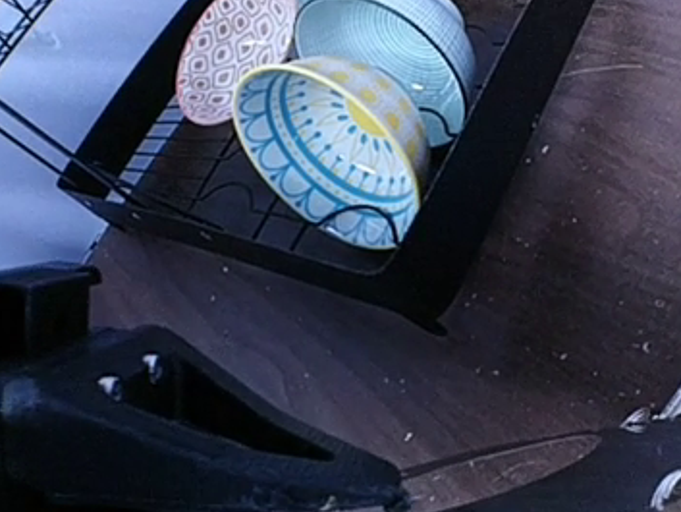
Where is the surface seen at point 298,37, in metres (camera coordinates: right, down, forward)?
(-0.026, -0.125, 0.365)

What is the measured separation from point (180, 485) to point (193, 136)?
48.3cm

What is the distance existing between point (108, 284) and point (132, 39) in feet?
0.802

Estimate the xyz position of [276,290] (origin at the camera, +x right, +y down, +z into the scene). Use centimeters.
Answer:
(-4.1, 2.2, 42.3)

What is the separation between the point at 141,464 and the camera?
11.4 centimetres

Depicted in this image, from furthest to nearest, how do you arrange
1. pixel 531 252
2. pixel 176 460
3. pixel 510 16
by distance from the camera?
pixel 510 16 > pixel 531 252 > pixel 176 460

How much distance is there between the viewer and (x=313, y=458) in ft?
0.469

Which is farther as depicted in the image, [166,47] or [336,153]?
[166,47]

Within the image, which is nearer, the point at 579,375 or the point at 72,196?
the point at 579,375

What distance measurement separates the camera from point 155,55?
0.591 m

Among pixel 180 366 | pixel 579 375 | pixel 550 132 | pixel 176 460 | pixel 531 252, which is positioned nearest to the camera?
pixel 176 460

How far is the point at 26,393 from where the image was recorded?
0.114 m

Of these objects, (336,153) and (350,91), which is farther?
(336,153)

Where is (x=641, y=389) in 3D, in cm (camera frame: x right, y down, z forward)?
(13.2, 5.7, 26.3)

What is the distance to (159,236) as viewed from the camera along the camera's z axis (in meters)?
0.534

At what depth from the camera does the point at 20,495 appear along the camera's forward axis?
0.115 metres

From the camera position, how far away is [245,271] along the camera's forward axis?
450 mm

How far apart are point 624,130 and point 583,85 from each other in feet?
0.145

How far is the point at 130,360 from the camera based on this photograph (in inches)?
5.85

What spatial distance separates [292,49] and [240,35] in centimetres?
7.0

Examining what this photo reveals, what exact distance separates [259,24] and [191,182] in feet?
0.481

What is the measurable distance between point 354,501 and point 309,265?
19.5cm

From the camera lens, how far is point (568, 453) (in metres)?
0.269
